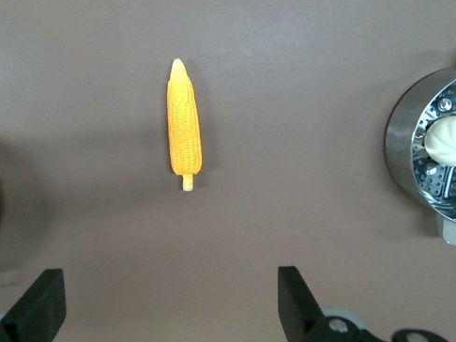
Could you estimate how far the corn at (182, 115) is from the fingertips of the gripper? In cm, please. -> 39.4 centimetres
